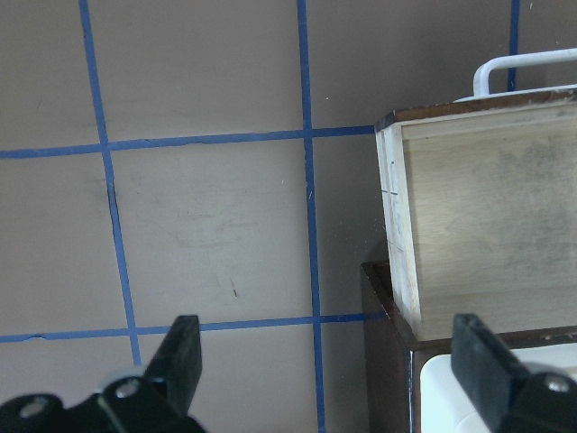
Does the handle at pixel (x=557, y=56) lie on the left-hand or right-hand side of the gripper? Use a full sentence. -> To center on the handle at pixel (x=557, y=56), the arm must translate right.
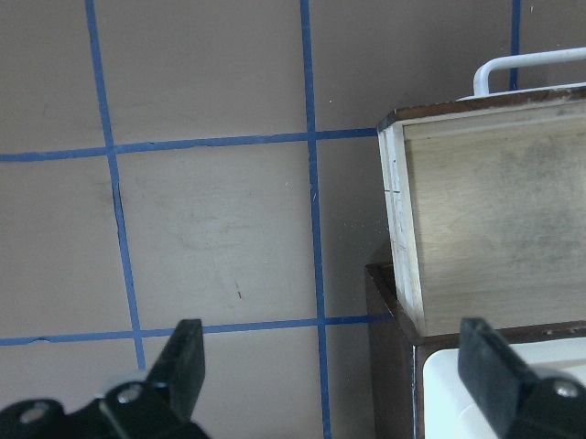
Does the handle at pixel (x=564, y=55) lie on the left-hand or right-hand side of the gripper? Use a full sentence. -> To center on the handle at pixel (x=564, y=55), the arm must translate right.
